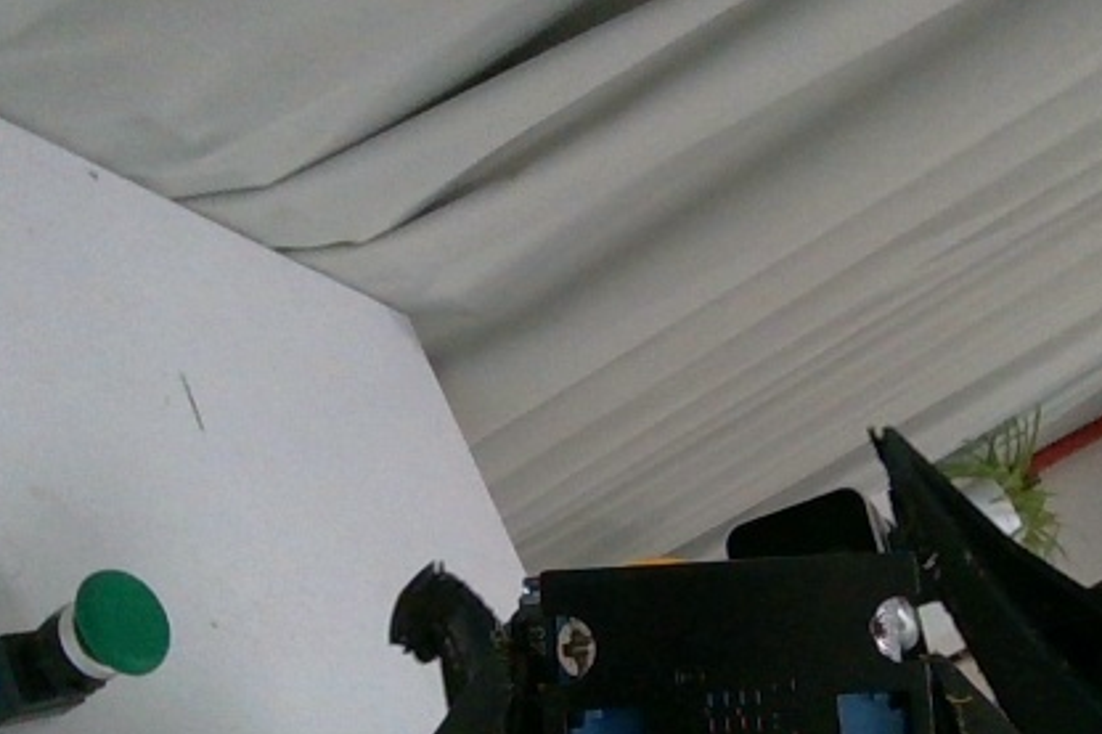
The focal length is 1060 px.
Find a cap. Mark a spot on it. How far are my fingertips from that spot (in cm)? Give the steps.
Where the fingertips would meet: pixel (705, 648), depth ≈ 10.2 cm
Cap: pixel (120, 616), depth ≈ 34.8 cm
Forward = object depth - fingertip depth = 34.8 - 10.2 = 24.6 cm
Right of the fingertips ≈ -17.2 cm
Down from the fingertips ≈ 4.2 cm
Total distance = √(forward² + right² + down²) = √(24.6² + (-17.2)² + 4.2²) = 30.3 cm
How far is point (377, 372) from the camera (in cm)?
83.9
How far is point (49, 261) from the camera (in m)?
0.531
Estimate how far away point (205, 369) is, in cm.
61.2
